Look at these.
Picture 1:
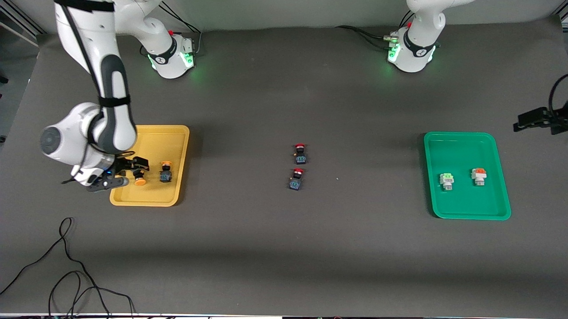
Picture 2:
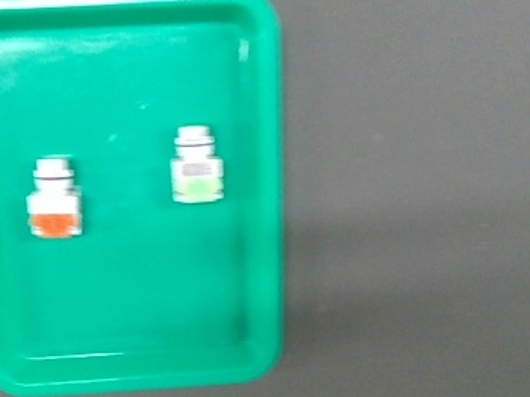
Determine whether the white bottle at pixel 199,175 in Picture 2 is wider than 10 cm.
no
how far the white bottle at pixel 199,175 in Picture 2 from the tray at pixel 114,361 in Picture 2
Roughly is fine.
roughly 19 cm
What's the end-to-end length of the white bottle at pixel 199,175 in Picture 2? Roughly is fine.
roughly 6 cm
